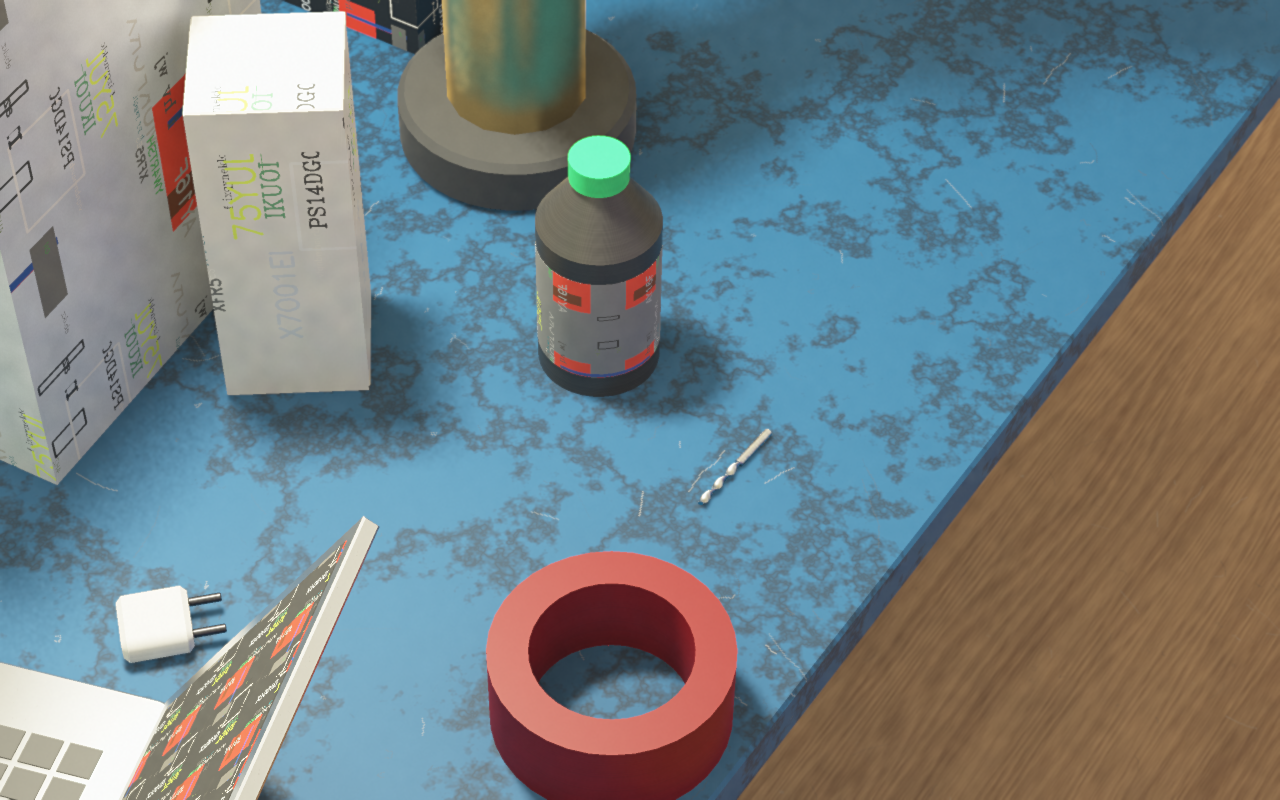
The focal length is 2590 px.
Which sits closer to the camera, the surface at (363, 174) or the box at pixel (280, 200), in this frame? the box at pixel (280, 200)
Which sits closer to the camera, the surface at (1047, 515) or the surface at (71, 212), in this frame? the surface at (71, 212)
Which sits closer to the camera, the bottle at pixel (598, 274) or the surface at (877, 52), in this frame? the bottle at pixel (598, 274)
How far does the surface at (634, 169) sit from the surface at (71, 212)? 0.36 meters
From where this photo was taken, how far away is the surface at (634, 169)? 1.45 meters
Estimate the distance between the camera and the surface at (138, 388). 1.33 meters
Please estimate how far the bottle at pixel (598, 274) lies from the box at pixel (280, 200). 0.16 meters
